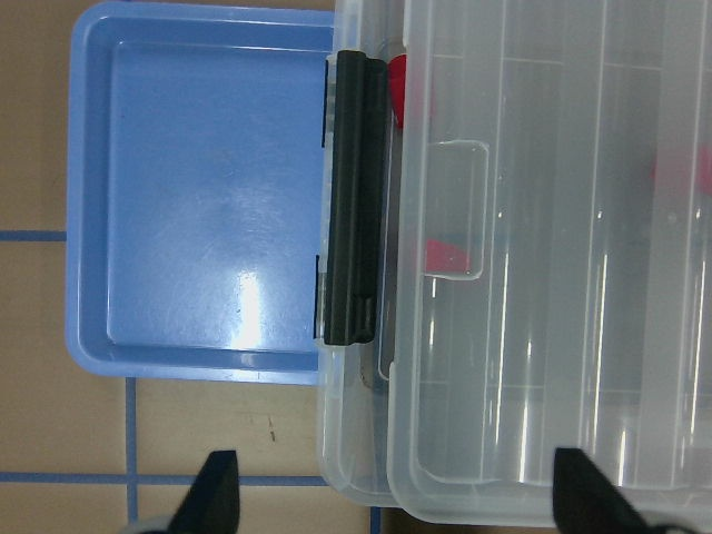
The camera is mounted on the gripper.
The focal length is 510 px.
distance from camera to the point at x=245, y=372? Measure in centimeters. Approximately 47.4 cm
How far does the point at x=245, y=372 sit from the point at x=78, y=196? Measure in centimeters. Approximately 21.9 cm
How far would I have to move to get from the point at x=128, y=38 to the point at x=226, y=378 in a straight line? Measure in centimeters. Approximately 32.8 cm
Would you say the point at x=78, y=196 lies more than 100 cm from where the camera is? (yes/no) No
